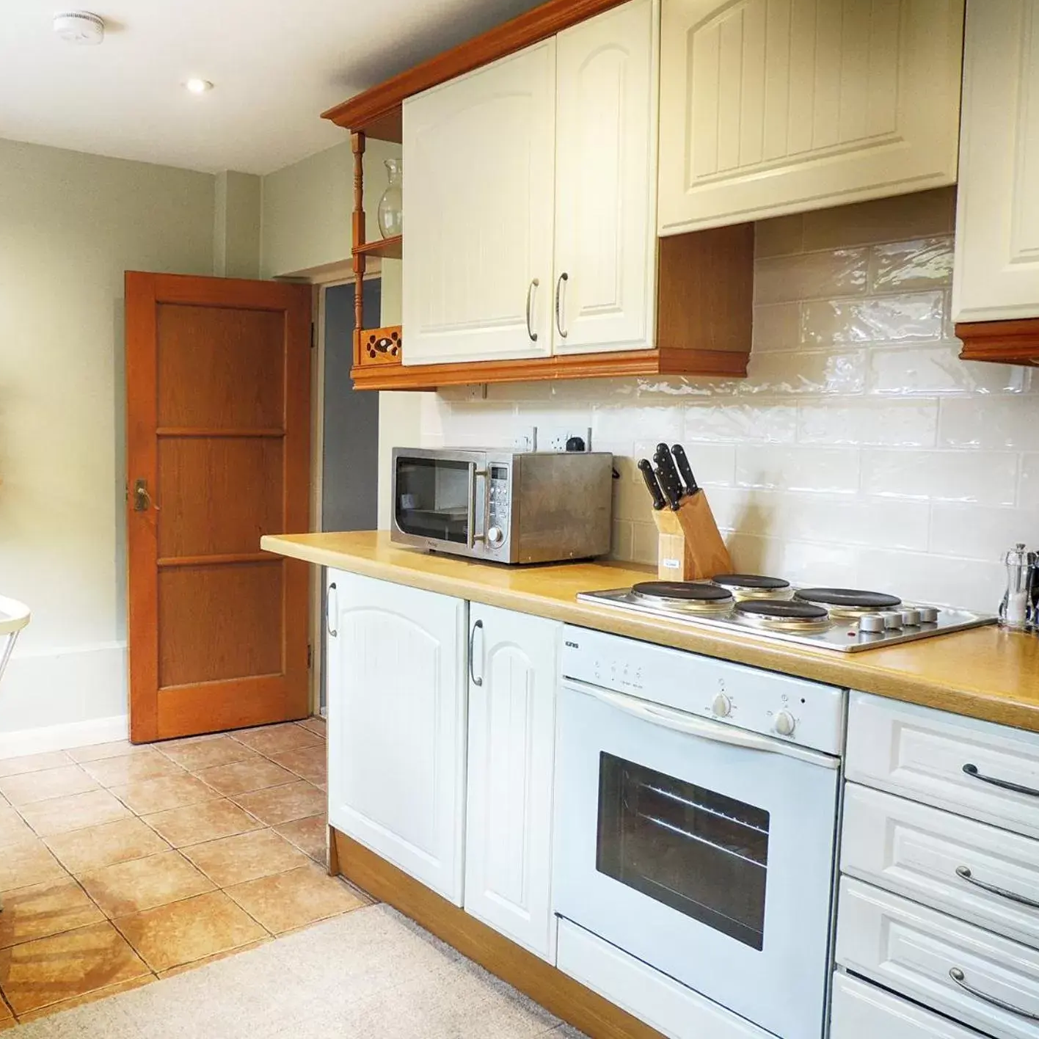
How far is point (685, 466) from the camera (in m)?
2.297
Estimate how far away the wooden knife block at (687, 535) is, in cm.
231.6
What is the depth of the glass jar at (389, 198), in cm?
313.9
